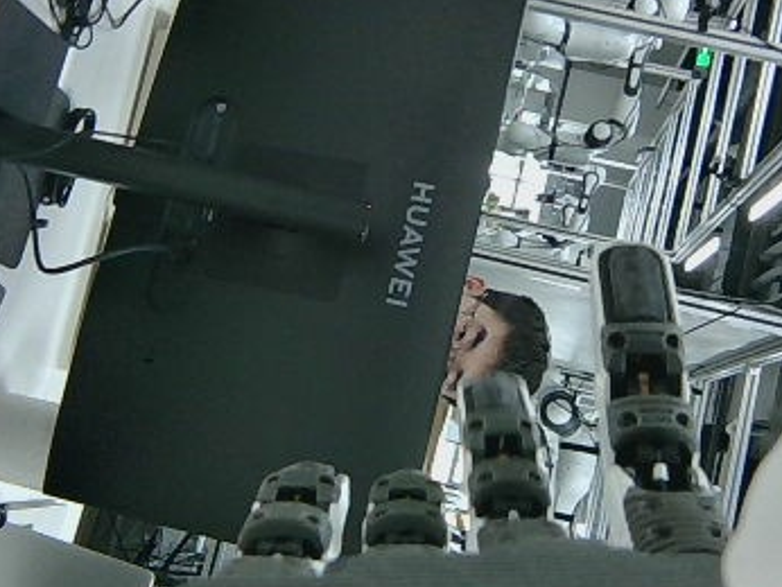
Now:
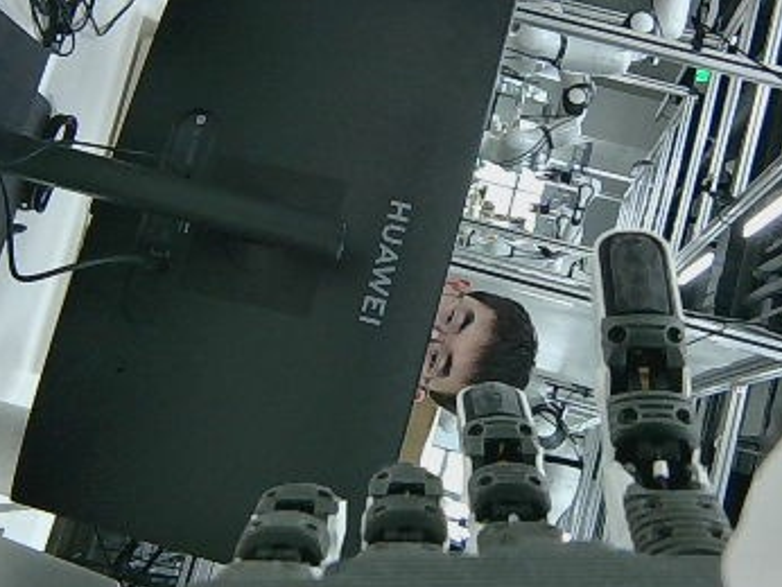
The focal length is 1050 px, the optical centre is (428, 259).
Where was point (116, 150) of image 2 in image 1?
[137, 139]
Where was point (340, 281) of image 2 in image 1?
[365, 264]
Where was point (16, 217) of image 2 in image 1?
[39, 212]
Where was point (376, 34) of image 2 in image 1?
[395, 17]
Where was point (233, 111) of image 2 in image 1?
[254, 98]
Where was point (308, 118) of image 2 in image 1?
[329, 103]
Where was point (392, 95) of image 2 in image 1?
[413, 77]
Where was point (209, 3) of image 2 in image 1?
out of view
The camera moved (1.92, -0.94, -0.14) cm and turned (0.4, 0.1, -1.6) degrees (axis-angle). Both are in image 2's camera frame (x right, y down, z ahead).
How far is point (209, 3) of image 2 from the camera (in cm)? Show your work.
Match in image 1: out of view, so can't triangulate
Depth by eye ~ 92.8 cm
